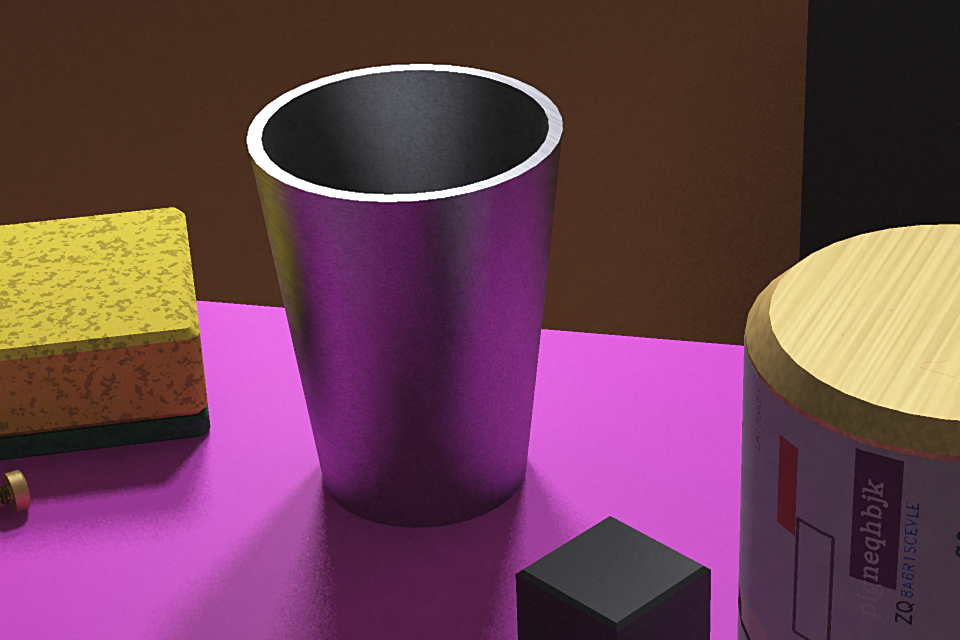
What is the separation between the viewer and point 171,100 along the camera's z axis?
2276mm

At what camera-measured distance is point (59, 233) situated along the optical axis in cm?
60.9

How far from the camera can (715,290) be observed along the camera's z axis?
1918mm

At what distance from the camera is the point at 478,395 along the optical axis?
0.52 meters

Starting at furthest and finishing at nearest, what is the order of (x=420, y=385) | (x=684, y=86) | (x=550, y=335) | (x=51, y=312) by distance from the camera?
1. (x=684, y=86)
2. (x=550, y=335)
3. (x=51, y=312)
4. (x=420, y=385)

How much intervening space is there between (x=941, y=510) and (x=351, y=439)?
0.19 m

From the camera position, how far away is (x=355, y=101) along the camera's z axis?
1.790 feet

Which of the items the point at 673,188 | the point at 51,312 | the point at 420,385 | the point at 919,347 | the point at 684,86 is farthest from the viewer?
the point at 684,86

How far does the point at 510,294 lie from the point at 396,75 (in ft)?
0.21

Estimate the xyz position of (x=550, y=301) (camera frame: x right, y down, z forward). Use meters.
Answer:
(0.057, -0.015, 1.913)

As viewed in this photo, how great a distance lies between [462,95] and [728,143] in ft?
5.33

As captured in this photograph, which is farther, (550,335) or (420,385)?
(550,335)

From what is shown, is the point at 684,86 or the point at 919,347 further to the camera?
the point at 684,86

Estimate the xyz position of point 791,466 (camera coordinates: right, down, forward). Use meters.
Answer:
(0.051, 0.024, 0.390)

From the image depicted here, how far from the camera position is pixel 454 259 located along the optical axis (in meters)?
0.50

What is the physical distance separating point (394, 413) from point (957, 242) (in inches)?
5.87

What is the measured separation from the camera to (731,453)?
0.56 meters

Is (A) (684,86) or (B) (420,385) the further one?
(A) (684,86)

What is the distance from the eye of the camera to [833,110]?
1593mm

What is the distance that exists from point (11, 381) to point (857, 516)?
24.9cm

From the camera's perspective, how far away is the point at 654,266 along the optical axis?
1.96 meters

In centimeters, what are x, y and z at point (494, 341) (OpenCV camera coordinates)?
(0.3, 0.5, 51.8)

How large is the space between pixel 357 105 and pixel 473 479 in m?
0.09
